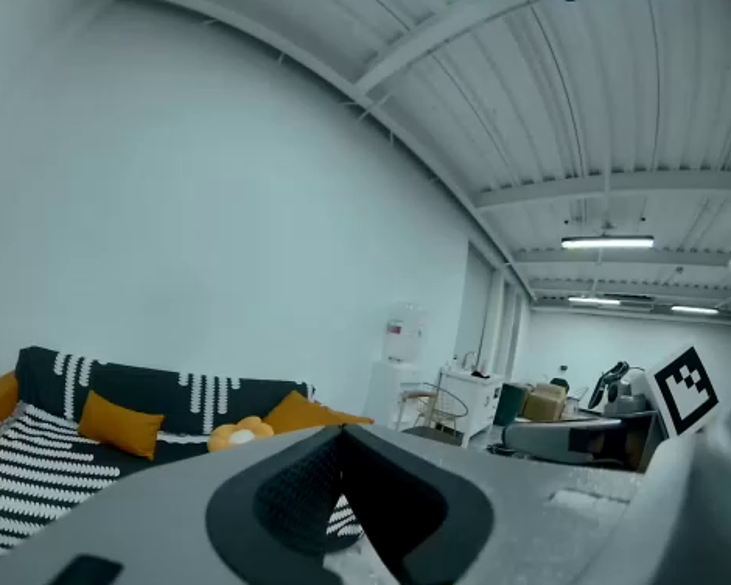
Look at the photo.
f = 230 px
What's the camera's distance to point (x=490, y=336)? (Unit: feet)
It's about 13.3 ft away.
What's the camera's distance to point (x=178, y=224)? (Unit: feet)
It's about 3.1 ft away.
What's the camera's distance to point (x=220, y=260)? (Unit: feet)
It's about 3.6 ft away.
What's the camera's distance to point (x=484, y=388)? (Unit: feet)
It's about 7.7 ft away.
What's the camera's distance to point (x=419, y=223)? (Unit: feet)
It's about 7.5 ft away.
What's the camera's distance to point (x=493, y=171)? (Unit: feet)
It's about 7.8 ft away.
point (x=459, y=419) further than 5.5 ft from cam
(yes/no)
Yes.
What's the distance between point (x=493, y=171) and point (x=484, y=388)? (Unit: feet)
Somewhere around 7.8 ft.
